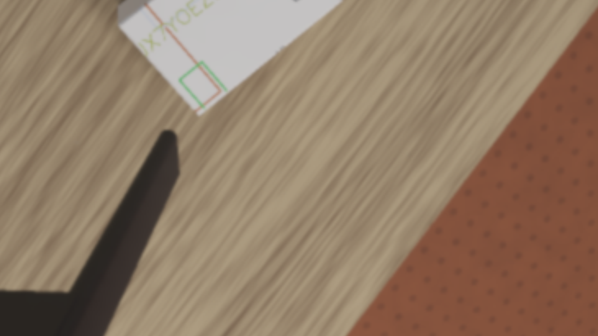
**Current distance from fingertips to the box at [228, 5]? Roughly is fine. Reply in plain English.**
approx 6 in

